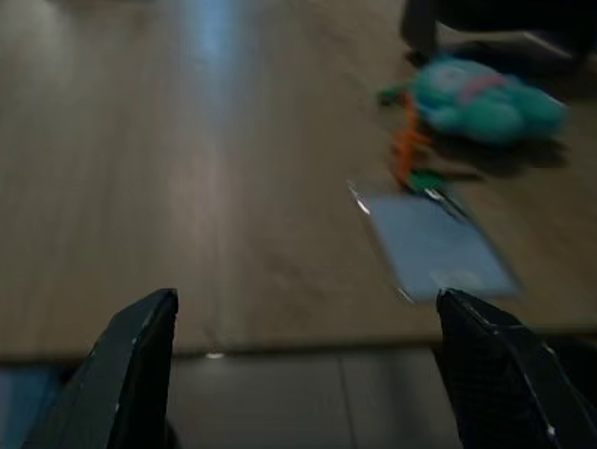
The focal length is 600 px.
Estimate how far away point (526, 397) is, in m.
0.076
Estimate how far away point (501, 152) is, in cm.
40.5
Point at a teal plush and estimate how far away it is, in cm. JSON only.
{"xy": [478, 104], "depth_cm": 39.2}
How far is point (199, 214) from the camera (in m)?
0.346
